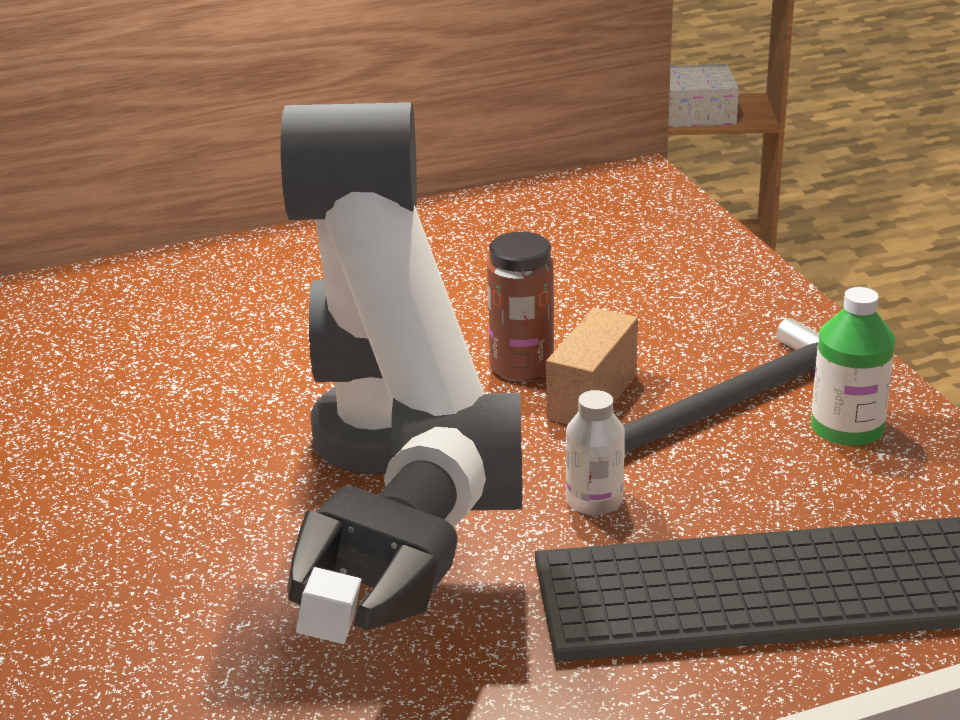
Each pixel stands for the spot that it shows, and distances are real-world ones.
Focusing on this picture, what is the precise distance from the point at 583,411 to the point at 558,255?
493 millimetres

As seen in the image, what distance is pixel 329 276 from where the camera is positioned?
1.439 meters

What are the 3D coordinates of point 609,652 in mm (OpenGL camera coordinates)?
(103, -233, -1315)

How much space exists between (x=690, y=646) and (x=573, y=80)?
3.041 feet

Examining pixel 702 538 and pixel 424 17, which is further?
pixel 424 17

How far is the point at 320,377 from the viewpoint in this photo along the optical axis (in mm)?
1513

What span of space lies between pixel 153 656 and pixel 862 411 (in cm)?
68.3

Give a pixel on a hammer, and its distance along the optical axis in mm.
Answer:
[730,388], 1611 mm

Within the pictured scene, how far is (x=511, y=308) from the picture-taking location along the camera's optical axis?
162.6 cm

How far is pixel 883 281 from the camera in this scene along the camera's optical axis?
3.784 metres

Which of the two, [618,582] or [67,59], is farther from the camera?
[67,59]

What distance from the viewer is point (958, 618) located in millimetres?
1332

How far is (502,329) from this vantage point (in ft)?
5.394

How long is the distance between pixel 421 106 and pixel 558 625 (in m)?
0.845

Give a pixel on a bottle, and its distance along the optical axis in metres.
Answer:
[595, 456], 1.448 metres

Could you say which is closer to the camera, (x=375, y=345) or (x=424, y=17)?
(x=375, y=345)

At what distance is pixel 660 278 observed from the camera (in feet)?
6.084

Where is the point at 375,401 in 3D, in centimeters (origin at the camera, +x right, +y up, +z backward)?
(-9.7, -3.8, -152.9)

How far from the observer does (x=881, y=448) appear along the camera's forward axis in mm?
1559
